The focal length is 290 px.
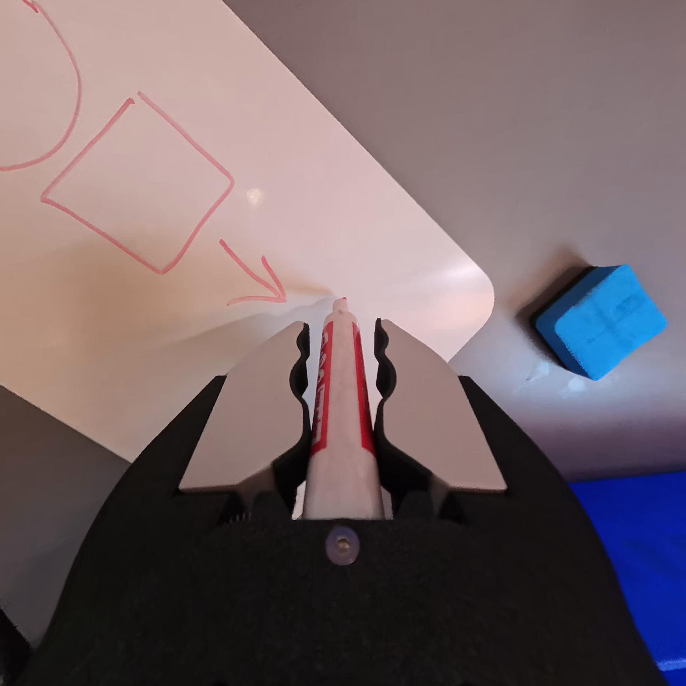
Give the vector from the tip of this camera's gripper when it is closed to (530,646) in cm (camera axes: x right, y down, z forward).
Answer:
(2.6, 5.0, -10.5)

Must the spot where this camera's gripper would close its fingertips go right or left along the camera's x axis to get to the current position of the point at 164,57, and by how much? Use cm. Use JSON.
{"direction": "left", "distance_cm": 8.3}

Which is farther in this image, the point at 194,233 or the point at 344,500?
the point at 194,233

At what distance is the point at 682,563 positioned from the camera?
0.459 feet

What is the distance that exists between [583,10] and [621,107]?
49 millimetres

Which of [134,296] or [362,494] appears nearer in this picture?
[362,494]

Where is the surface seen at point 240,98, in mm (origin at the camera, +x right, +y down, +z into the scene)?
(-50, -120, 141)

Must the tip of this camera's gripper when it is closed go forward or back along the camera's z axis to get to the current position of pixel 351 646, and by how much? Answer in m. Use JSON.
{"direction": "back", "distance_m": 0.105}

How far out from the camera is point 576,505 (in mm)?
59

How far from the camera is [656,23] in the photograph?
0.14m

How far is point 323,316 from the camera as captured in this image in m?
0.17

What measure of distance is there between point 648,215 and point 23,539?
44.0 centimetres

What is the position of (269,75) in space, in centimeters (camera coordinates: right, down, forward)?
(-3.6, -13.0, 13.9)

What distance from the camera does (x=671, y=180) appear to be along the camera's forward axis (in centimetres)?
16.3

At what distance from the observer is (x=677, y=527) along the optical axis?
0.16 metres

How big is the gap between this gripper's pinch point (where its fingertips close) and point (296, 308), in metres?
0.04

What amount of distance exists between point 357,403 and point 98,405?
0.17m

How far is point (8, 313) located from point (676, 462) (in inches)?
17.39

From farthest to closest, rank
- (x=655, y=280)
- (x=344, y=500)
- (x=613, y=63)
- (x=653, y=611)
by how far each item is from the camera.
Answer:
1. (x=655, y=280)
2. (x=613, y=63)
3. (x=653, y=611)
4. (x=344, y=500)

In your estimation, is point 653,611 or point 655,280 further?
point 655,280

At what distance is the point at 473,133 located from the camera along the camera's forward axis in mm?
151

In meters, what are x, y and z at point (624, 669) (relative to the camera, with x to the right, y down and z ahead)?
(0.039, 0.046, 0.040)

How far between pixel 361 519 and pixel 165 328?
15.8cm

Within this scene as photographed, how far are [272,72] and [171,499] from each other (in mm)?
182

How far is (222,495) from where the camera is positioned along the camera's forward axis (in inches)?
2.40

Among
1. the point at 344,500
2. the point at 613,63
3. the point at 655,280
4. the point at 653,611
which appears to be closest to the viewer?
the point at 344,500

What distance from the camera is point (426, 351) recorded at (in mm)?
106
